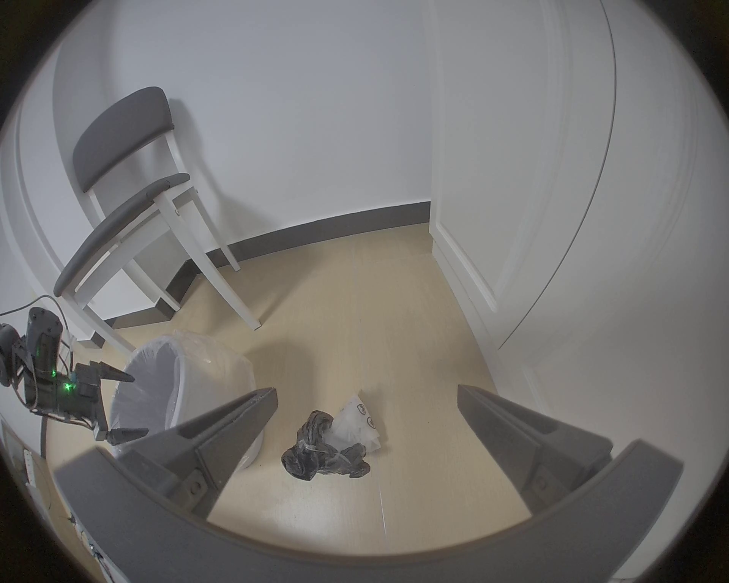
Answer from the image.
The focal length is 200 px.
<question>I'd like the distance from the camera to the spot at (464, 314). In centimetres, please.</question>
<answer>45.7 cm</answer>
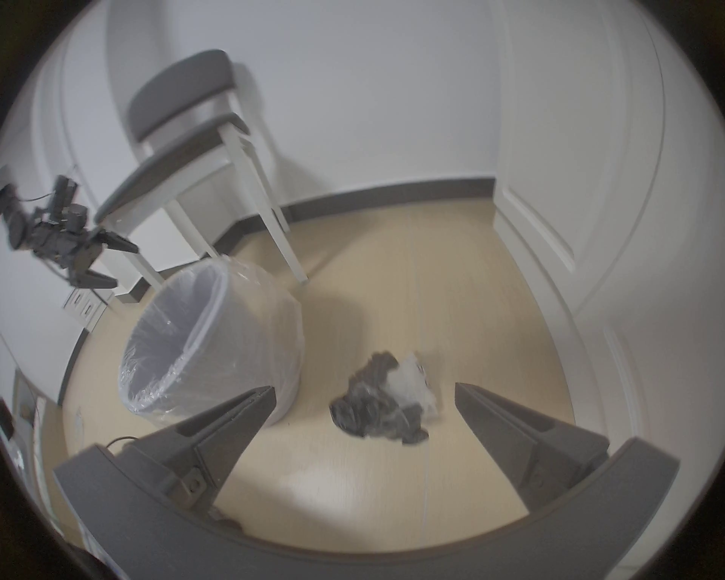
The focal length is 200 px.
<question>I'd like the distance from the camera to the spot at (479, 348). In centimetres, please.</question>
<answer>31.7 cm</answer>
